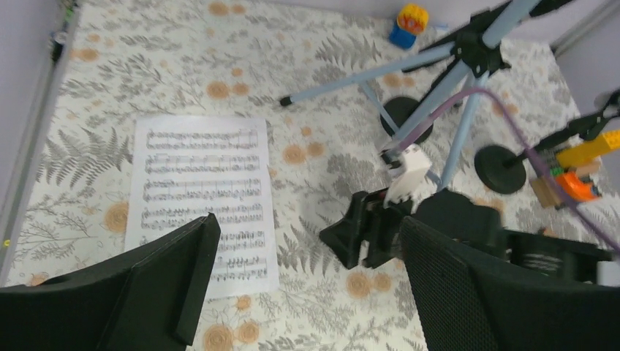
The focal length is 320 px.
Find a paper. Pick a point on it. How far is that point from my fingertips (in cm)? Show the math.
Where the fingertips would meet: pixel (306, 218), depth ≈ 14.9 cm
Paper: pixel (201, 155), depth ≈ 51.1 cm
Forward = object depth - fingertip depth = 51.1 - 14.9 = 36.2 cm
Right of the fingertips ≈ -17.7 cm
Down from the fingertips ≈ -5.7 cm
Total distance = √(forward² + right² + down²) = √(36.2² + (-17.7)² + (-5.7)²) = 40.7 cm
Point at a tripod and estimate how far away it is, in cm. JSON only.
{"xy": [470, 44], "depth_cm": 36.2}
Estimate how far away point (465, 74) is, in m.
0.387
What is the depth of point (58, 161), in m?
0.459
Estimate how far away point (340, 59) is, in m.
0.659
